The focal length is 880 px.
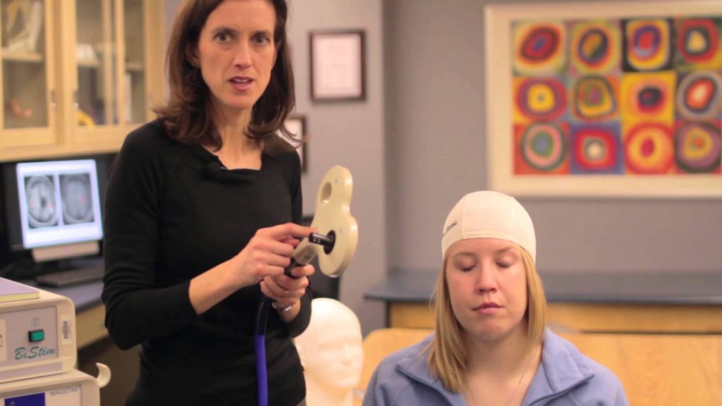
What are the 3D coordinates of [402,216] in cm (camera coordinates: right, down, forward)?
(22, 7, 453)

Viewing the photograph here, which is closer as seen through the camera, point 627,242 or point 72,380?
point 72,380

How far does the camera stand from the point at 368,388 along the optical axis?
4.98 ft

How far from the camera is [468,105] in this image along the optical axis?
4422 mm

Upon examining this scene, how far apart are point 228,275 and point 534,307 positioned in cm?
52

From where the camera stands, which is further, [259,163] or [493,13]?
[493,13]

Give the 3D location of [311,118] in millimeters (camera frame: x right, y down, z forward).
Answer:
(-245, -419, 4328)

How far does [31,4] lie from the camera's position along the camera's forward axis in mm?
3383

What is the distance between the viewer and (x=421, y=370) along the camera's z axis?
147 centimetres

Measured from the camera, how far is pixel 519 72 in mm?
4355

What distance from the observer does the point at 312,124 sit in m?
4.33

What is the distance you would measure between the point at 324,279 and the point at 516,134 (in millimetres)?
1509

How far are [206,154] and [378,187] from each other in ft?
9.79

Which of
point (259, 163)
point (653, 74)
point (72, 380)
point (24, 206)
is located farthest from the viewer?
point (653, 74)

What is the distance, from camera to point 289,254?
3.83 ft

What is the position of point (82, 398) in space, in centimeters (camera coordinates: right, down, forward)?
(-36, 25, 113)

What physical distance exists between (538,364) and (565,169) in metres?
3.06

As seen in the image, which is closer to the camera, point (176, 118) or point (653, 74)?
point (176, 118)

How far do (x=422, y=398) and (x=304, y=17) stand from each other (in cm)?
313

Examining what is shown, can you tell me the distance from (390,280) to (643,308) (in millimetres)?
1160

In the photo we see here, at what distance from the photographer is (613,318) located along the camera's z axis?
3.75m

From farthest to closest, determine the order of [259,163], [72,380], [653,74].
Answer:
[653,74]
[259,163]
[72,380]

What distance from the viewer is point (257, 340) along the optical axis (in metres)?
1.31
